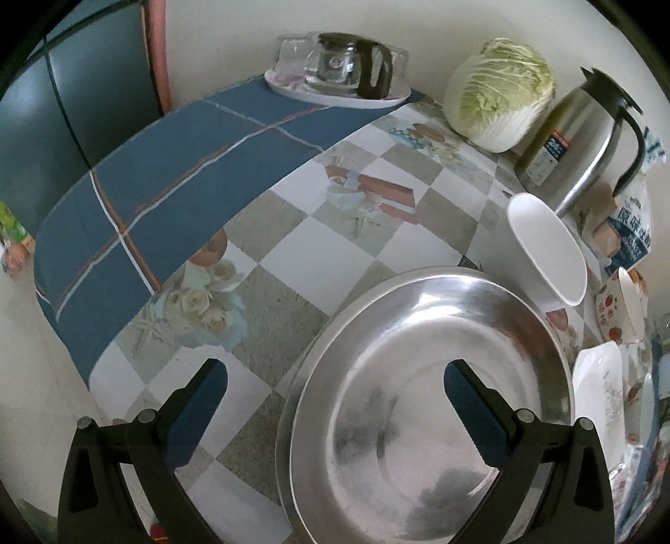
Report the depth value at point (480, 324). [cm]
18.6 centimeters from the camera.

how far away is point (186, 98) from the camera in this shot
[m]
0.795 meters, roughly.

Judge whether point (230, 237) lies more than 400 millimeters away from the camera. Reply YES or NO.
NO

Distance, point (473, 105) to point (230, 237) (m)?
I get 0.353 meters.

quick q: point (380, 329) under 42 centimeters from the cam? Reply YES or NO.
YES

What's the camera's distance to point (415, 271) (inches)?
It's about 6.5 inches away.

